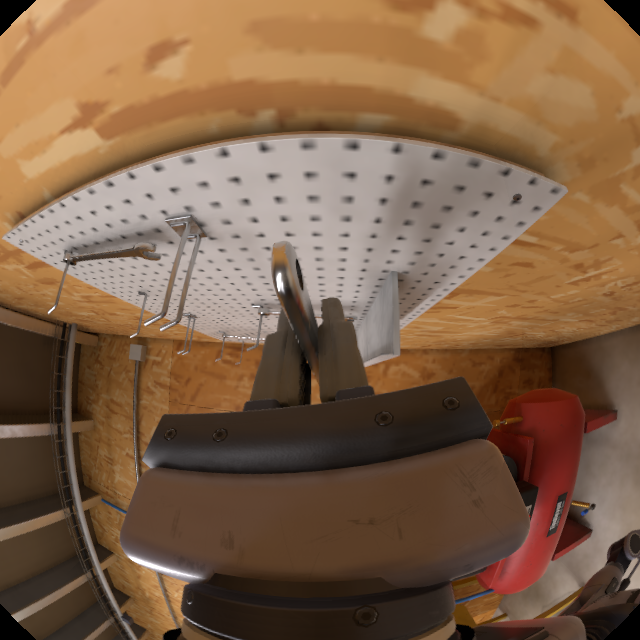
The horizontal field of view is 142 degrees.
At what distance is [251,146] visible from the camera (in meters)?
0.12

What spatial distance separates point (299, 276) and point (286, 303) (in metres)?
0.02

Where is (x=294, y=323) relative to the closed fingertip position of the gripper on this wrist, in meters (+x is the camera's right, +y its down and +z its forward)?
(-0.006, 0.000, -0.061)

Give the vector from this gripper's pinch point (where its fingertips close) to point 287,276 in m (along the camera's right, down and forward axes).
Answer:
(-0.006, -0.014, -0.077)

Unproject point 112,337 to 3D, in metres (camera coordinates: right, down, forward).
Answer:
(-1.359, 0.115, 1.303)

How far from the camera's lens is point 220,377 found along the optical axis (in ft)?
4.03

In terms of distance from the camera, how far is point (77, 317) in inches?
31.59

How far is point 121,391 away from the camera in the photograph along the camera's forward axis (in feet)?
4.01

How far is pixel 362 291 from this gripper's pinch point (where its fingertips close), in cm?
22.5

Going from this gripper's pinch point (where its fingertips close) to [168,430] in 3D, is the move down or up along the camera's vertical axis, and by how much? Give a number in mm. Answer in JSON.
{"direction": "down", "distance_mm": 32}

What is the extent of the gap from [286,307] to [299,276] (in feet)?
0.05

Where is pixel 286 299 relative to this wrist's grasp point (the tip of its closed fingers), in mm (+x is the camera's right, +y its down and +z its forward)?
(-7, -7, -72)

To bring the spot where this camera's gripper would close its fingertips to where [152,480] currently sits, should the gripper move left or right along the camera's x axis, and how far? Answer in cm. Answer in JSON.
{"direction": "left", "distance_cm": 4.0}

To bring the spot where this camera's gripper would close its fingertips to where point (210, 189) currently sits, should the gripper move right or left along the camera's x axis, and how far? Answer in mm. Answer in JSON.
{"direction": "left", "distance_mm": 75}

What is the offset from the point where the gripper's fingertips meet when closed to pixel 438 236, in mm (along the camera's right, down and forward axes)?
(110, -76, 53)

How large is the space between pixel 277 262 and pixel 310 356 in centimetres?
5.2

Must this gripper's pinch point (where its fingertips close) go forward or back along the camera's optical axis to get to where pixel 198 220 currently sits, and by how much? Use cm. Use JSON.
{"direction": "forward", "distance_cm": 4.1}

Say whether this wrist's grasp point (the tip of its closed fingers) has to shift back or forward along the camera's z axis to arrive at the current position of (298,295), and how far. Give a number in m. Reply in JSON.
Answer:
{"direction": "back", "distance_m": 0.071}

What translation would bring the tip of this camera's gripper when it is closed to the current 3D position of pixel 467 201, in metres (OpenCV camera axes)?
(0.112, -0.088, 0.000)

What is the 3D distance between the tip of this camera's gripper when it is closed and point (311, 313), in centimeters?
4.9
